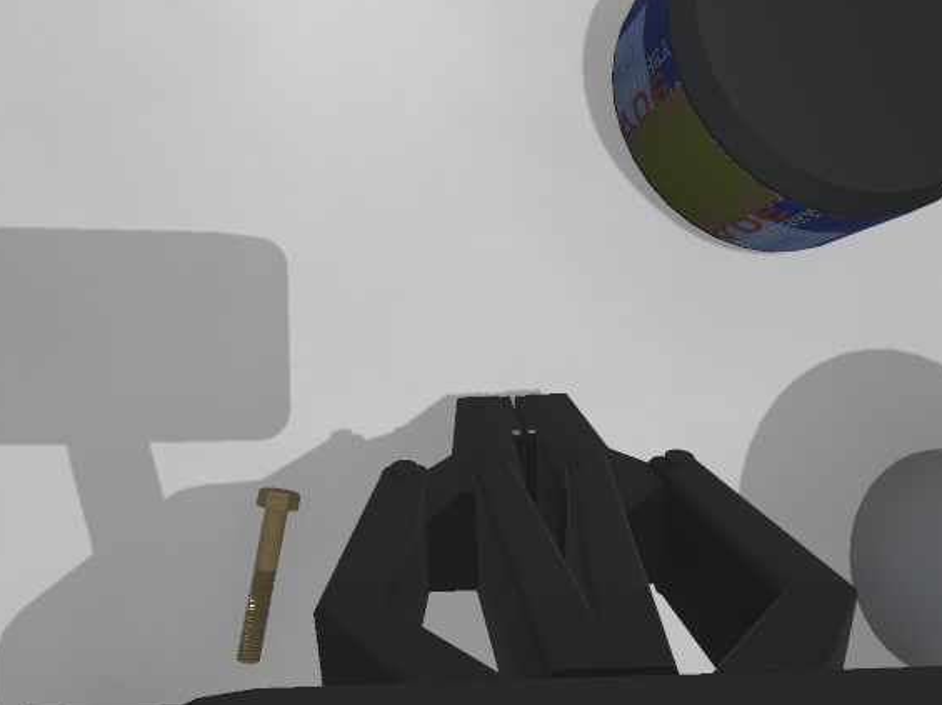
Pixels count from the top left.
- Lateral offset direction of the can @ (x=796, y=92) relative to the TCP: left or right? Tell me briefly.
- My answer: right.
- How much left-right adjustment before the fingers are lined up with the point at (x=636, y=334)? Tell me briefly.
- Close to 3.3 centimeters to the right.
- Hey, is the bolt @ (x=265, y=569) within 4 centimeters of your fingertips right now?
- no
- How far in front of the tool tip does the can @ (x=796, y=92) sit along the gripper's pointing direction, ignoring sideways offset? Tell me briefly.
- About 1.0 centimeters, forward only.
